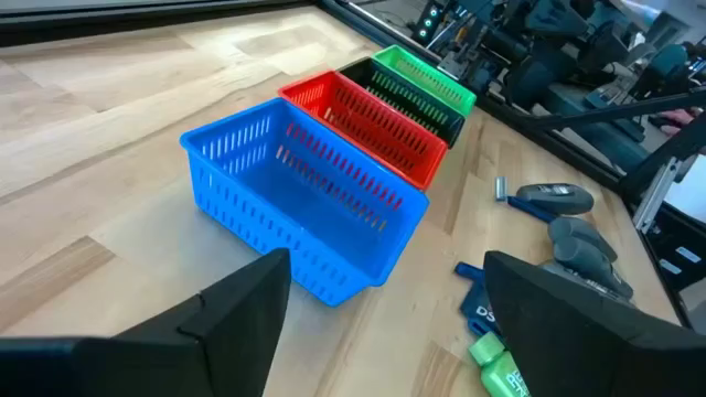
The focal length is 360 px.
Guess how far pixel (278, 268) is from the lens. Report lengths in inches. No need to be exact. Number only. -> 4
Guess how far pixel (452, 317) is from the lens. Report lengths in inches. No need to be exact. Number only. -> 10
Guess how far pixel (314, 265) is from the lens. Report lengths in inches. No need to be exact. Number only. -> 9
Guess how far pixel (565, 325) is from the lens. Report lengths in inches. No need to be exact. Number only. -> 3
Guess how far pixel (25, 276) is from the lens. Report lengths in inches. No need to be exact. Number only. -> 7
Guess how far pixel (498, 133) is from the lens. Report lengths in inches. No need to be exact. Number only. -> 19
